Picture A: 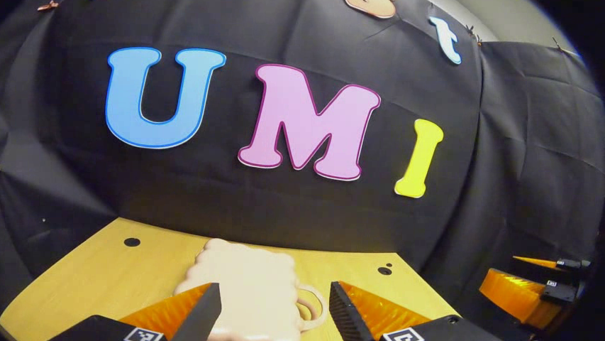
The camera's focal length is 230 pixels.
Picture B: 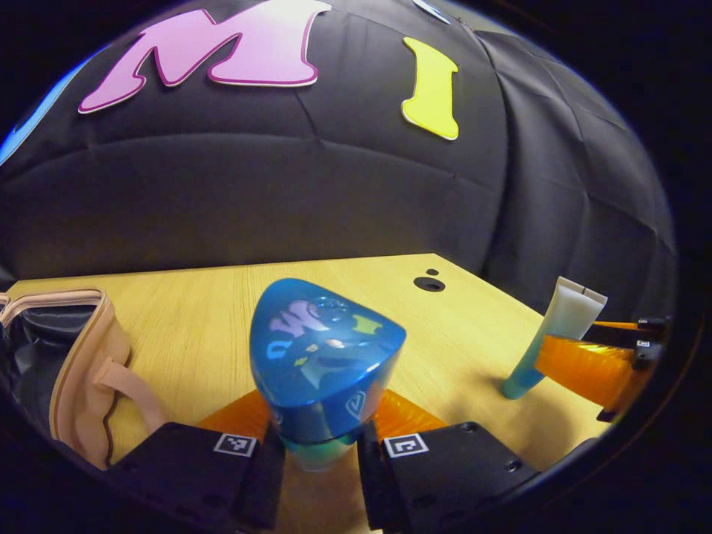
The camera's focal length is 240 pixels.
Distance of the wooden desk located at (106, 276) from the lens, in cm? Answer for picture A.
The wooden desk located at (106, 276) is at a depth of 35.2 centimeters.
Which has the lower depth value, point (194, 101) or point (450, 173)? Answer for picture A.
Weighing point (194, 101) against point (450, 173) for camera distance, the nearer is point (194, 101).
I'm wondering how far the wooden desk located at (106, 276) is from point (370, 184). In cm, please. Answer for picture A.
The actual distance between point (370, 184) and the wooden desk located at (106, 276) is close to 81.9 centimeters.
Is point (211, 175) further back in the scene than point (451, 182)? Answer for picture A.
no
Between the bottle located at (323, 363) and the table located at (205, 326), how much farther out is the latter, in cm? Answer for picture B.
The depth gap between the bottle located at (323, 363) and the farther table located at (205, 326) is 16.2 centimeters.
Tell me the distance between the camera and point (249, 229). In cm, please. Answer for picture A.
In camera coordinates, point (249, 229) has a depth of 70.9 centimeters.
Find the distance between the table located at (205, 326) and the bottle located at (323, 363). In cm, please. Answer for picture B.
As the crow flies, the table located at (205, 326) to the bottle located at (323, 363) is 23.2 centimeters.
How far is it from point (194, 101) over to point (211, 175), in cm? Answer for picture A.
The distance of point (194, 101) from point (211, 175) is about 23.1 centimeters.
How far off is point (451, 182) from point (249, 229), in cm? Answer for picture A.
From point (249, 229) to point (451, 182) it is 80.4 centimeters.
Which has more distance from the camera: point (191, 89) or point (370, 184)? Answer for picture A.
Of the pair point (370, 184) and point (191, 89), the one farther out is point (370, 184).
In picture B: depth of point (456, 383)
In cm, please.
Point (456, 383) sits 18.9 centimeters from the camera.
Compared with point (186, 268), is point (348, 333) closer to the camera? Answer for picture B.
yes
